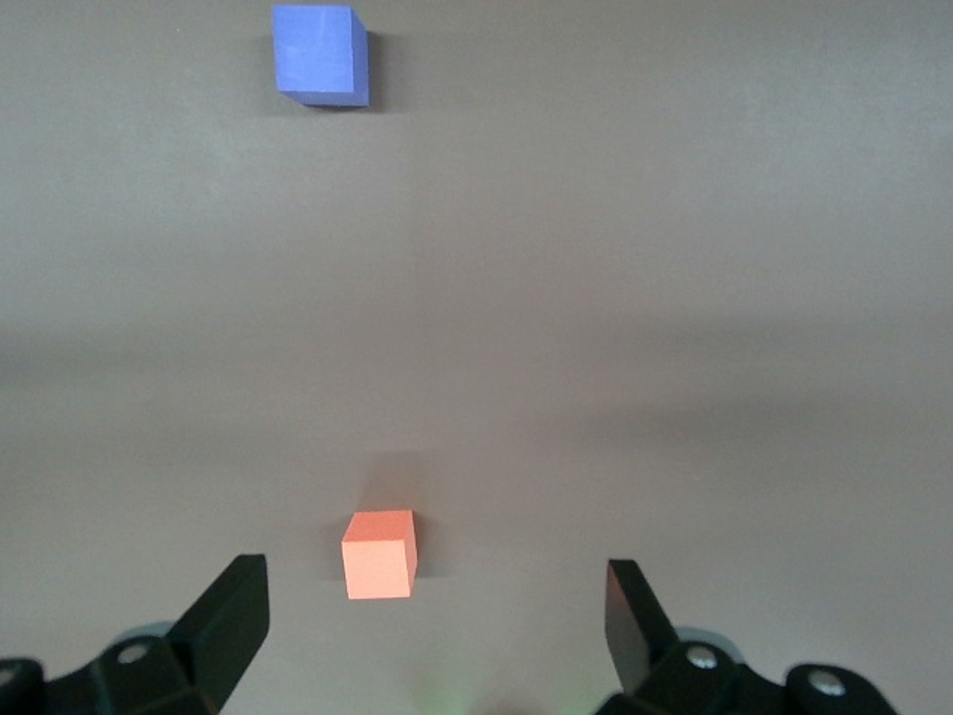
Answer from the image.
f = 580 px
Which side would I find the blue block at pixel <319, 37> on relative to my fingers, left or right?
Left
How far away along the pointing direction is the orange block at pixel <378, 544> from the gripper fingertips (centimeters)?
36.7 cm
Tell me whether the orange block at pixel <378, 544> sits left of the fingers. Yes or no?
Yes
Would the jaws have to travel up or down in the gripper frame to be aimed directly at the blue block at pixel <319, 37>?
Up
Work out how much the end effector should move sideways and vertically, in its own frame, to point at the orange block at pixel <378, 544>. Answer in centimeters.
8.2 cm to the left / 15.9 cm down
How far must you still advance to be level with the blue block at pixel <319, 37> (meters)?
0.305 m
